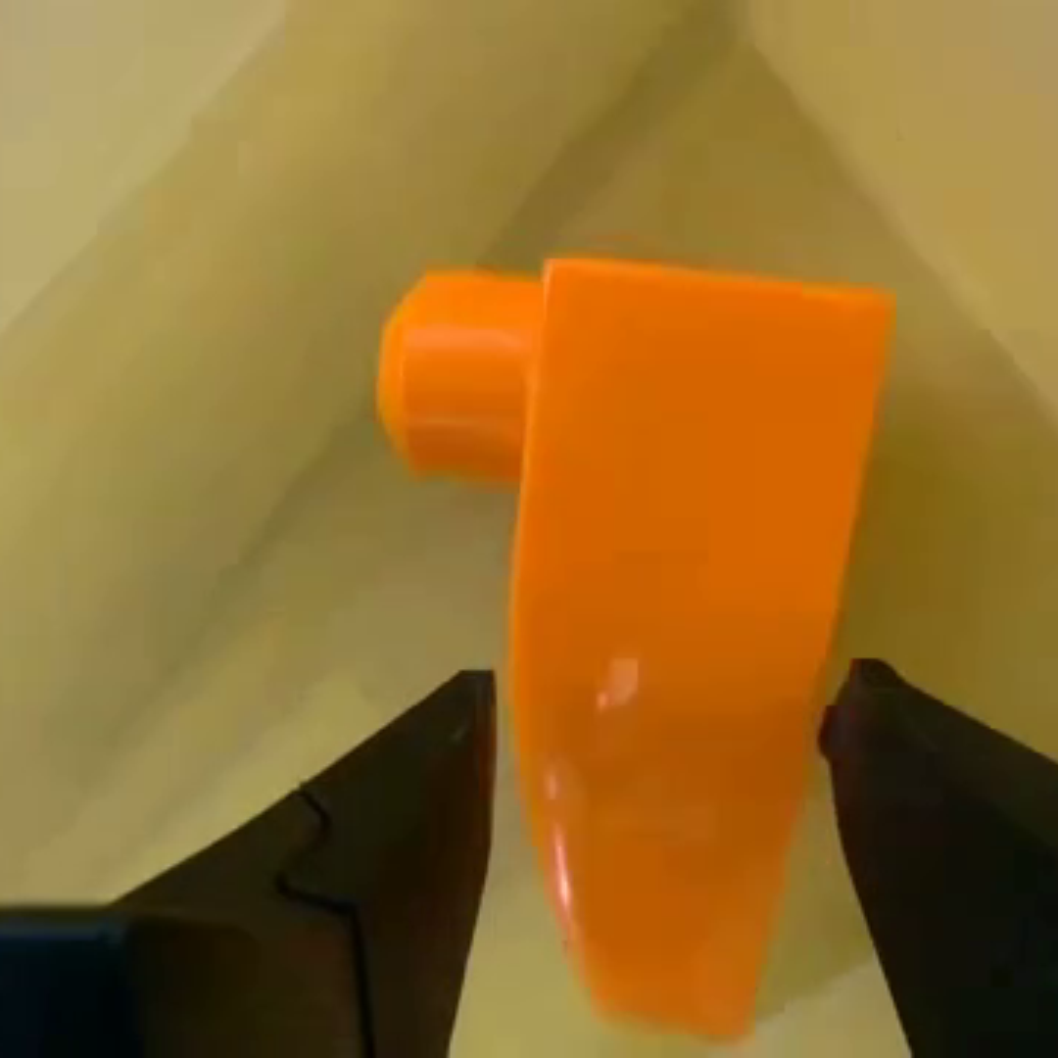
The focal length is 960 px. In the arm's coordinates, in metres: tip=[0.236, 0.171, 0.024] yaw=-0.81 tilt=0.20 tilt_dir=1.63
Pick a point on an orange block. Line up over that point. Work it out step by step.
Orange block: at (680, 621)
Where the gripper would land: (663, 704)
Gap right in the picture: about 0.001 m
Gap up in the picture: about 0.011 m
Picture right, in the arm's axes = (cos(yaw), sin(yaw)) = (cos(-0.81), sin(-0.81)) = (0.689, -0.724)
Picture up, in the arm's axes = (-sin(yaw), cos(yaw)) = (0.724, 0.689)
Move = gap right * picture right + gap up * picture up = 0.001 * (0.689, -0.724) + 0.011 * (0.724, 0.689) = (0.009, 0.007) m
Goal = tip + move = (0.236, 0.171) + (0.009, 0.007) = (0.245, 0.178) m
Length of the move = sqrt(0.009^2 + 0.007^2) = 0.011 m
Lined up before moving (within 0.02 m)? 0.011 < 0.02, so yes
